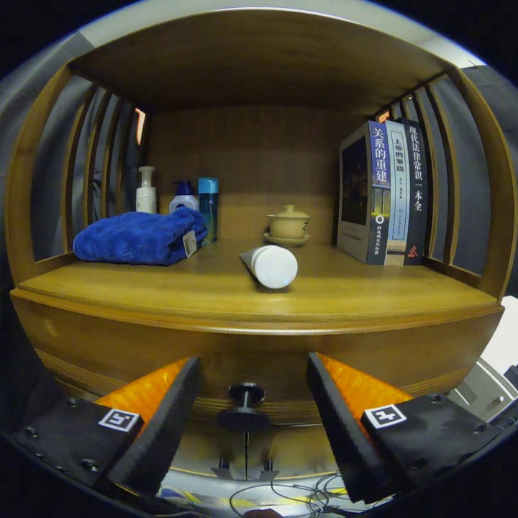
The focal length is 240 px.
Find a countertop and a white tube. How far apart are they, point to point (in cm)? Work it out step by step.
Countertop: pixel (364, 295), depth ~ 18.9 cm
White tube: pixel (270, 265), depth ~ 19.7 cm
Gap across the image ~ 8.7 cm
Depth gap = 19.7 - 18.9 = 0.8 cm
Total distance = sqrt(gap across the image**2 + depth gap**2) = sqrt(8.7**2 + 0.8**2) = 8.7 cm
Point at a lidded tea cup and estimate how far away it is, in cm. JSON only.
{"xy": [288, 224], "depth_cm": 39.6}
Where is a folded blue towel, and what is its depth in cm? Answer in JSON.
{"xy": [139, 236], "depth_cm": 25.5}
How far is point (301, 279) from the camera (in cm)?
23.1
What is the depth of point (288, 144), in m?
0.446
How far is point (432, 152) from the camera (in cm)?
24.6
